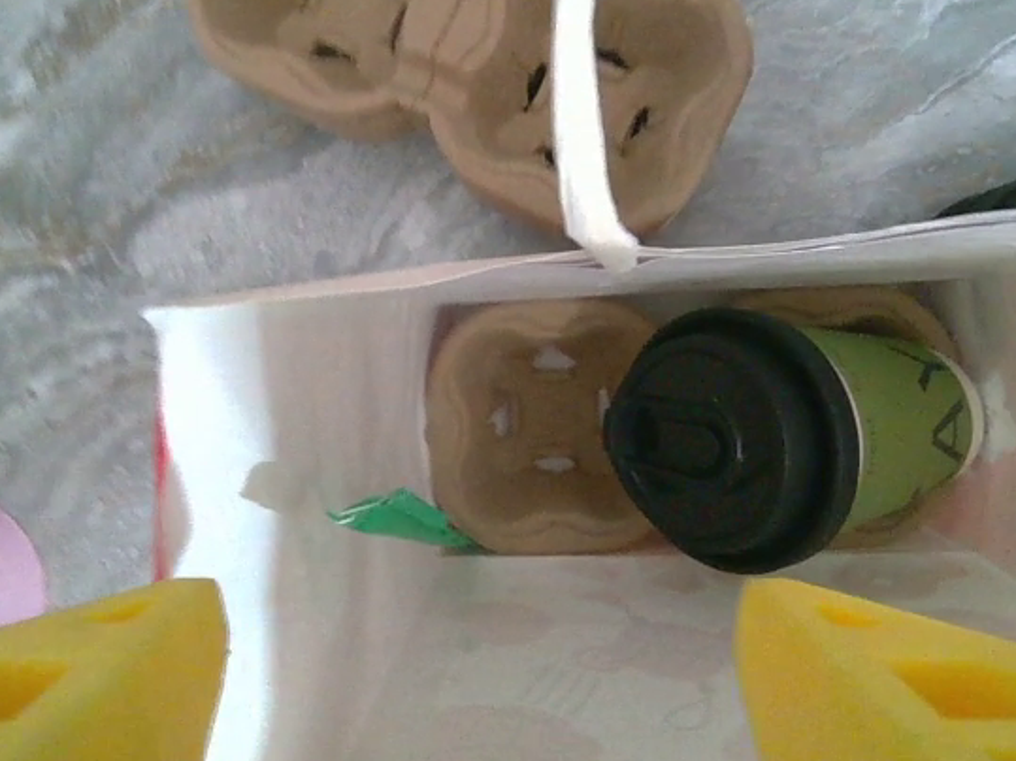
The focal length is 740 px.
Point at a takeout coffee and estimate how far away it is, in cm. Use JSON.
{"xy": [743, 441], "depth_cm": 22.7}
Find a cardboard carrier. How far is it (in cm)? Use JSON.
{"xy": [517, 434], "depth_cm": 35.7}
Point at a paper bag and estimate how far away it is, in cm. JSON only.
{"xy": [310, 641], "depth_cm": 15.2}
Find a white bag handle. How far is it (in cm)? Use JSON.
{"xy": [583, 78], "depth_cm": 7.0}
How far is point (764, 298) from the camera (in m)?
0.30
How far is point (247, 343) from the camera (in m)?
0.10
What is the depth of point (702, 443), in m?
0.24
